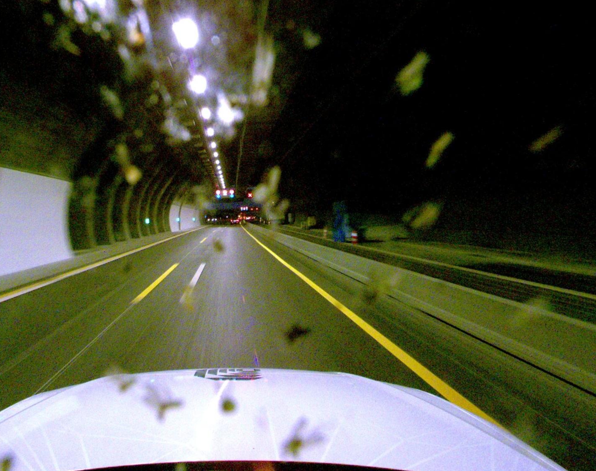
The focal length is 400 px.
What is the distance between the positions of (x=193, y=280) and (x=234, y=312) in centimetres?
348

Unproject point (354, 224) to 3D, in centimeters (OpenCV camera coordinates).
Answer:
(287, -62, 2331)

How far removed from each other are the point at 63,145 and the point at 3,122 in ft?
12.1

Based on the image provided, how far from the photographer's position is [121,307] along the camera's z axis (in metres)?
6.63

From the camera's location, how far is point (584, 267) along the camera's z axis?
12.1 meters

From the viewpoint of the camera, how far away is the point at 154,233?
3326 centimetres

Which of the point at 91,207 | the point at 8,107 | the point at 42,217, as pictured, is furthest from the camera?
the point at 91,207

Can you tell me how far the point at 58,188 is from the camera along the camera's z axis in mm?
13562

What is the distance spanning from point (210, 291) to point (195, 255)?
8.43m

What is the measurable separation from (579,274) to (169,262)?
36.8 ft

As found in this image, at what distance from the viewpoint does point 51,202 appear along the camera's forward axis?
13.2m

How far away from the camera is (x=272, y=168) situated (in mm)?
50074

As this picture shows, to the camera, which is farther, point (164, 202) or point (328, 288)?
point (164, 202)

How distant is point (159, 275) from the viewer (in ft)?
33.4

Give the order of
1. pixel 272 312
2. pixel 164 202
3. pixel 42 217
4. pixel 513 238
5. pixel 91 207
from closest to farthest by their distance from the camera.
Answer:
pixel 272 312 → pixel 42 217 → pixel 513 238 → pixel 91 207 → pixel 164 202

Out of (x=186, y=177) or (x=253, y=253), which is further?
(x=186, y=177)

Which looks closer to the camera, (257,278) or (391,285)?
(391,285)

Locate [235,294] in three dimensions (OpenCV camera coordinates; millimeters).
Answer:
(-1304, 1149, 8002)

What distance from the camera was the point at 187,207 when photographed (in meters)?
56.8

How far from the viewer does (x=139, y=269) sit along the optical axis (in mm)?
11453

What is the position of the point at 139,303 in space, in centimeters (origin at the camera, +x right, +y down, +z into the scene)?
(-287, 121, 689)

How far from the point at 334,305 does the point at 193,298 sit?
257 cm

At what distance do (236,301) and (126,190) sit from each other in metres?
19.1
